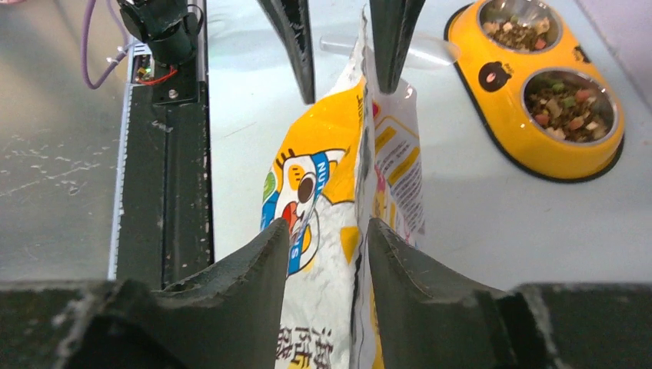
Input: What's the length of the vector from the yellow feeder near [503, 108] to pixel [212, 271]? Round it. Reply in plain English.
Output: The segment joining the yellow feeder near [503, 108] and pixel [212, 271] has a length of 0.52 meters.
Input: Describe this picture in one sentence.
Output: A gripper's dark fingers are around a white and yellow bag with a cartoon face on it, while another pair of dark jaws reaches toward the bag's top and a yellow double bowl of food pieces sits nearby.
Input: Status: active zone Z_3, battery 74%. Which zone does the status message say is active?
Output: The active zone is Z_3.
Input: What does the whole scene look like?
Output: A white and yellow printed bag stands upright on a pale surface, with dark gripper fingers on either side of it and another pair of dark jaws at its top. At the upper right is a yellow holder with two metal bowls full of mixed food pieces. On the left there is a dark rail with a black device and a purple cable, next to a scuffed grey surface.
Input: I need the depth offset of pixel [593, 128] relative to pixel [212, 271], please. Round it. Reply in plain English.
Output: Depth-wise, pixel [593, 128] exceeds pixel [212, 271] by 0.40 meters.
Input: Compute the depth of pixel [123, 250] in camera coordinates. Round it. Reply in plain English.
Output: The depth of pixel [123, 250] is 0.43 meters.
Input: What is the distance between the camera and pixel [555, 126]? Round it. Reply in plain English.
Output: The photo places pixel [555, 126] at a depth of 0.50 meters.
